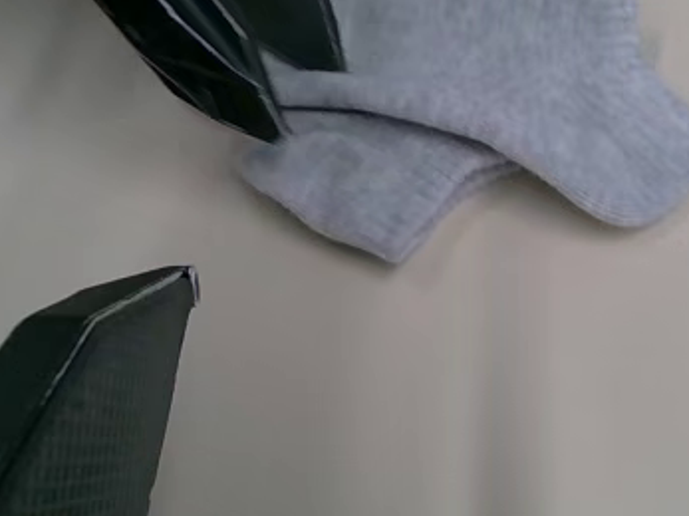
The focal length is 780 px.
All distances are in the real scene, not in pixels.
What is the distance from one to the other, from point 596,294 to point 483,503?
2.30 inches

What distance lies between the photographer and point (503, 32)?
0.765 ft

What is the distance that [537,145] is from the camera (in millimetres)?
208

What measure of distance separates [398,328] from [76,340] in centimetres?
12.4

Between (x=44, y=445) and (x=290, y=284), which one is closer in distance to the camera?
(x=44, y=445)

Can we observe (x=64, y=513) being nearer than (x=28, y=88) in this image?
Yes

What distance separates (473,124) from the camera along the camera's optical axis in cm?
21.0

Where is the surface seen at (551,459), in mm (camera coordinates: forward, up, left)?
(174, -45, -47)

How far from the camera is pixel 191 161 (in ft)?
0.734

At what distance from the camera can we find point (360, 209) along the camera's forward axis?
8.14 inches

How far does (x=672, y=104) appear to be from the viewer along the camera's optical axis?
217 millimetres

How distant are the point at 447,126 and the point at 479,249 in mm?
36

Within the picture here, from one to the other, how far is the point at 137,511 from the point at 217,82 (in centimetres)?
11.9

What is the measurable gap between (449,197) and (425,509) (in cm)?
7.9

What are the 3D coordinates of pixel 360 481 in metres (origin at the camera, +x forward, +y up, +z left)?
(0.177, -0.049, -0.004)

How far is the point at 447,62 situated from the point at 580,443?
11.6 centimetres

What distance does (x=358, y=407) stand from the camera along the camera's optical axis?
0.185 meters

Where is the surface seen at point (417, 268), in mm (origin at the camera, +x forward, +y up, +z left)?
(200, -3, -19)

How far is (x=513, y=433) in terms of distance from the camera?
0.584 ft

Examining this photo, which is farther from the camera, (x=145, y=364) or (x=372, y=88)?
(x=372, y=88)

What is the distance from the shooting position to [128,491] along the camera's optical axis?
84mm
